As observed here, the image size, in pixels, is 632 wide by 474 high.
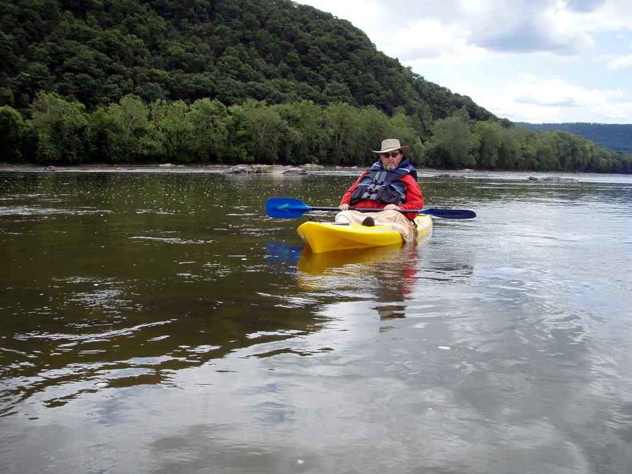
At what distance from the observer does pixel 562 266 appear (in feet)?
25.5

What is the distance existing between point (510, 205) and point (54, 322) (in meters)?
17.0

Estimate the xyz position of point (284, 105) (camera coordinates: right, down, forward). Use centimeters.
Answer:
(-428, -1781, 7900)

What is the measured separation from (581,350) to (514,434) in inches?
63.2

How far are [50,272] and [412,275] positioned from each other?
13.4 feet

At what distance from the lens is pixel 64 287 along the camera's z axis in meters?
5.71

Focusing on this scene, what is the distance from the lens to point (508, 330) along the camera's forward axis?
15.2 ft

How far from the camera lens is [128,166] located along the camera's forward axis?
180 ft

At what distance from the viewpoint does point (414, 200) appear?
31.4ft

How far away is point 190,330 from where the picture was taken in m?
4.36

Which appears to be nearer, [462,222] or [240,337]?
[240,337]

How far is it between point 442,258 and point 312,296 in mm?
3136

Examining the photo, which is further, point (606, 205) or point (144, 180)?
point (144, 180)

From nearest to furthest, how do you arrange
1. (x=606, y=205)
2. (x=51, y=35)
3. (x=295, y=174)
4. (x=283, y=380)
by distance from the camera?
(x=283, y=380), (x=606, y=205), (x=295, y=174), (x=51, y=35)

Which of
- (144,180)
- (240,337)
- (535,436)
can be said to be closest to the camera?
(535,436)

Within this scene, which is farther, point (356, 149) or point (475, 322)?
point (356, 149)

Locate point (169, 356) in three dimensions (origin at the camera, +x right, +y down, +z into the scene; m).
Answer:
(-0.95, 0.78, 3.78)

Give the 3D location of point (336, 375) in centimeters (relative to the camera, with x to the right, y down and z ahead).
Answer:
(12, 85, 356)

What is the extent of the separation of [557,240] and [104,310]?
8.46 meters

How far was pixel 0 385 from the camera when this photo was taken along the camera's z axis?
3229mm

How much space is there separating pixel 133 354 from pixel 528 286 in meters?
4.36

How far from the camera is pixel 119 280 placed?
606cm

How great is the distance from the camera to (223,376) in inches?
137
